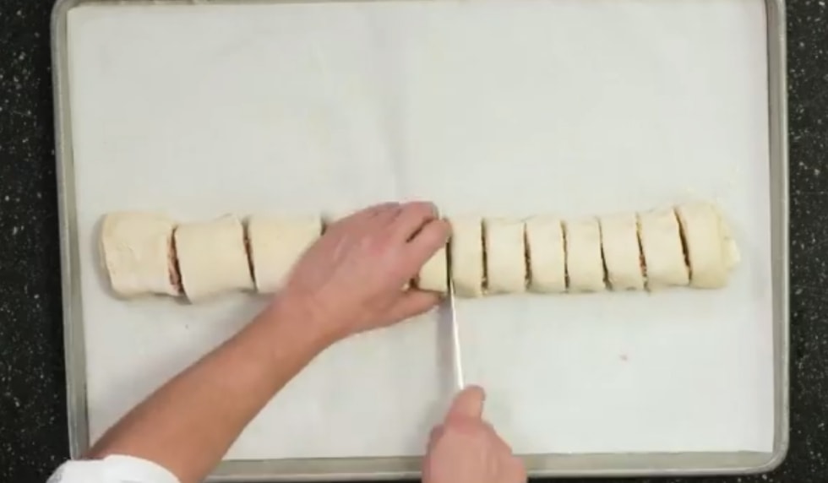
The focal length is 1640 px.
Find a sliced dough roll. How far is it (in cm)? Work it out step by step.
Pixel: (139, 253)
Edges: (120, 212), (159, 294)
Apparent size = sqrt((159 - 120)**2 + (294 - 212)**2) = 91 px
Physical size ~ 8.2 cm
Distance = focal length * physical size / apparent size = 1640 * 8.2 / 91 = 147.8 cm
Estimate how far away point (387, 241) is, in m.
1.445
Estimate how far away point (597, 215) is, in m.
1.503
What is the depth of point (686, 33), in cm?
150.1
